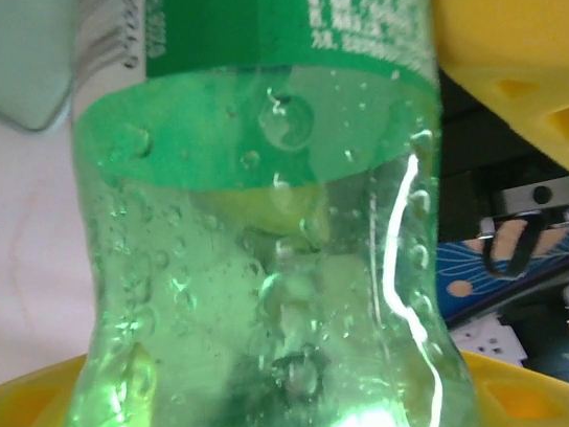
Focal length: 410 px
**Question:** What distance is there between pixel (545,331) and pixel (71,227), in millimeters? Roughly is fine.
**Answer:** 526 millimetres.

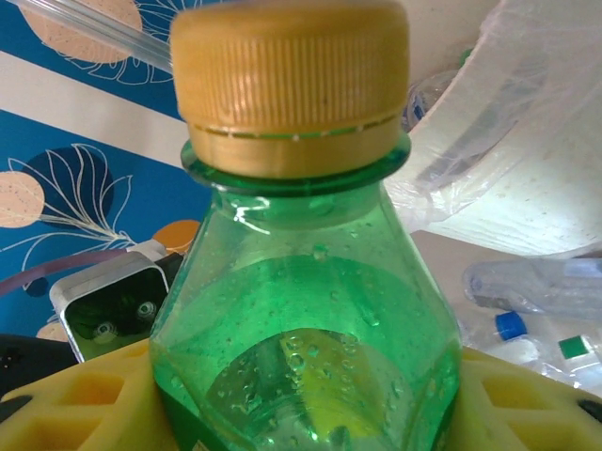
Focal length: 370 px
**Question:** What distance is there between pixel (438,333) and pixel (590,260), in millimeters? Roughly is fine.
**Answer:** 349 millimetres.

